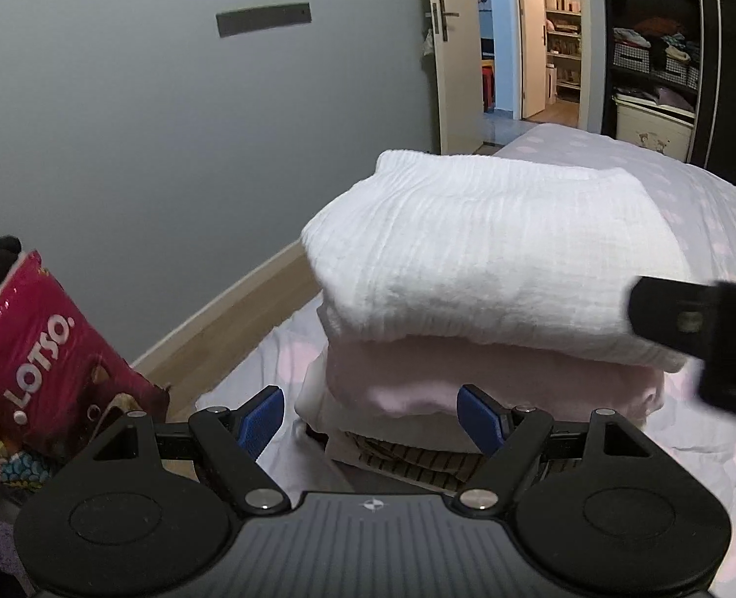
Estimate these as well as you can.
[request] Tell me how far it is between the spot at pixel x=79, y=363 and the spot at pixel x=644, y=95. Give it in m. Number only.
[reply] 3.28
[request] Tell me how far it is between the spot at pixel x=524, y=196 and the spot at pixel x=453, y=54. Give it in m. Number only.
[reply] 2.19
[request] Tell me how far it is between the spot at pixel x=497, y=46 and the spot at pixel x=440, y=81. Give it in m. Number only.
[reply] 2.03
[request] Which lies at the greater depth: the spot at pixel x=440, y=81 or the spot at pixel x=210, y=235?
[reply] spot at pixel x=440, y=81
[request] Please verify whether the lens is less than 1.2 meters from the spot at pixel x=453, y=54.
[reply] No
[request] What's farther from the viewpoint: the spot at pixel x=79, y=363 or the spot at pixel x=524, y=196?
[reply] spot at pixel x=79, y=363
